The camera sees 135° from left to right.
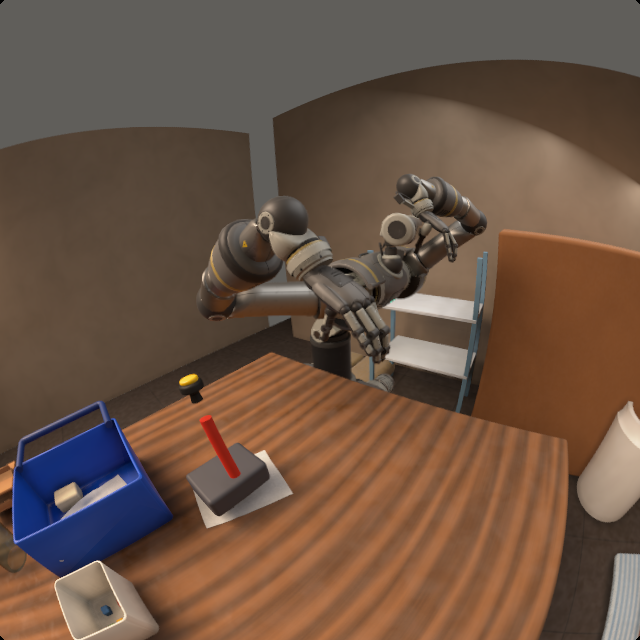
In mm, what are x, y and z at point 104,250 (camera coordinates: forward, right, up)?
(1752, -1843, 594)

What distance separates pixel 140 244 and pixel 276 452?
2333mm

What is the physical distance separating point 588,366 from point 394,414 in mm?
1010

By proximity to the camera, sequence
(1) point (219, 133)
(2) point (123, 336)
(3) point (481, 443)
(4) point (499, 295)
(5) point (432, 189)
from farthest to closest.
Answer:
(1) point (219, 133) > (2) point (123, 336) > (4) point (499, 295) > (5) point (432, 189) > (3) point (481, 443)

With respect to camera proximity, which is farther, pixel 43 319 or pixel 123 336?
pixel 123 336

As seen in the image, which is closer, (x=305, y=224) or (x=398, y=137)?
(x=305, y=224)

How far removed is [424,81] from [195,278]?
2691 millimetres

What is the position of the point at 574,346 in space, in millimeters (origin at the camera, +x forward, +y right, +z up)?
(798, 1096, -114)

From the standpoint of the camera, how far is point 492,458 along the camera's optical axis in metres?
0.433

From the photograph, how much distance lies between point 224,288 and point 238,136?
3004 millimetres

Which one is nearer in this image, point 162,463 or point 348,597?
point 348,597

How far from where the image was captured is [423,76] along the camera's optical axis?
4.254 feet

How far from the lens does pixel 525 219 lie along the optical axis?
1.299m

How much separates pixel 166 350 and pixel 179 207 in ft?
4.635

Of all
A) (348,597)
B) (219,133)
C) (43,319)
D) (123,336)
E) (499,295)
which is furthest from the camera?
(219,133)

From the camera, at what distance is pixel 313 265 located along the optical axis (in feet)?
1.106

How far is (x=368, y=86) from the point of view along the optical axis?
1.573 m

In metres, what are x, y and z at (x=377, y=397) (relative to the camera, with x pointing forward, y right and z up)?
(0.695, 0.154, -0.208)

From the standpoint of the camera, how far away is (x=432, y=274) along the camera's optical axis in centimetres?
186.1

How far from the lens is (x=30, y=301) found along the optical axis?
127.0 centimetres

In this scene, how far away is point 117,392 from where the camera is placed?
2001mm

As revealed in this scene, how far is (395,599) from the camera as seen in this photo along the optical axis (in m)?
0.221

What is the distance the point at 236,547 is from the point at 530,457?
1.953ft
